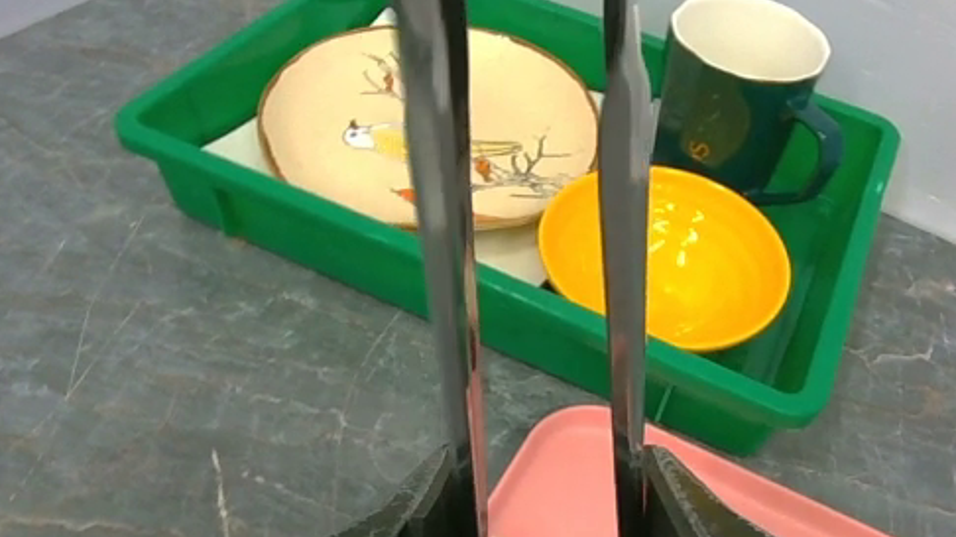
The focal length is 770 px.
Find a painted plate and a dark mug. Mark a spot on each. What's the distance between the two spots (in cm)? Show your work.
Painted plate: pixel (333, 107), depth: about 46.0 cm
Dark mug: pixel (774, 61), depth: about 41.4 cm
Difference across the image: about 25.2 cm
Depth difference = 46.0 - 41.4 = 4.6 cm
Straight-line distance = sqrt(difference across the image^2 + depth difference^2) = sqrt(25.2^2 + 4.6^2) = 25.6 cm
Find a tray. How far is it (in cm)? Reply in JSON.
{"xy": [726, 398], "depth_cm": 32.5}
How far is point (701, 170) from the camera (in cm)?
42.4
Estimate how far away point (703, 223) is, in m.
0.41
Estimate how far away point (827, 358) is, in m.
0.34
